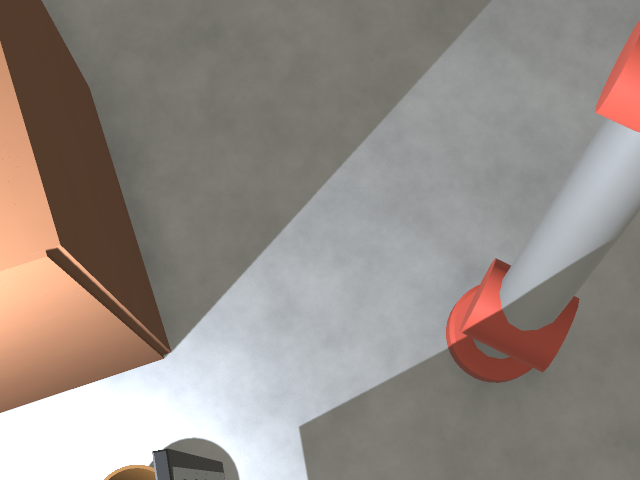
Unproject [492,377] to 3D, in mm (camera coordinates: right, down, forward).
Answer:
(158, 126, 1030)

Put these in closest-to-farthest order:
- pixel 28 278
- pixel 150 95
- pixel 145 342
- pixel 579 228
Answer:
pixel 28 278, pixel 579 228, pixel 145 342, pixel 150 95

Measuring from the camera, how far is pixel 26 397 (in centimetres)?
101.2

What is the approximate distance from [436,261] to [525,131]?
0.160 metres

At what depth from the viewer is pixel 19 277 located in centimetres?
60.5

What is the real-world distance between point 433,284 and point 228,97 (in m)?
0.275

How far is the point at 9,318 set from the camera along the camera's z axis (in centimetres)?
69.0

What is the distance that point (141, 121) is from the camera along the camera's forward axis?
111.2 cm

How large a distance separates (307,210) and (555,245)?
33.7 centimetres

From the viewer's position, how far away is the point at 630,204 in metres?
0.749

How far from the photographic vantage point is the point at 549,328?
907mm

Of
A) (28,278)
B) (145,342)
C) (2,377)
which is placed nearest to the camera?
(28,278)

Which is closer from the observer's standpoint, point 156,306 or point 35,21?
point 35,21

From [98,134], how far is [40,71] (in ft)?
0.976

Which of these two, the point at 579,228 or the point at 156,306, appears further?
the point at 156,306

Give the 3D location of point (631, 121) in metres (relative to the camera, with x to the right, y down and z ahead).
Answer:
(0.188, -0.071, 0.677)

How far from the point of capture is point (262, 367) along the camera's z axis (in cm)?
106.2

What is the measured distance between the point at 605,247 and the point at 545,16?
0.411 m

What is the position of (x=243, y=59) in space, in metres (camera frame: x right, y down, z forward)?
(-0.077, -0.181, 1.126)

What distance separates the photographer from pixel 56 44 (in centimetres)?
92.0

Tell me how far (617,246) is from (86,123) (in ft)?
1.694

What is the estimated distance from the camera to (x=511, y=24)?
113.8 centimetres
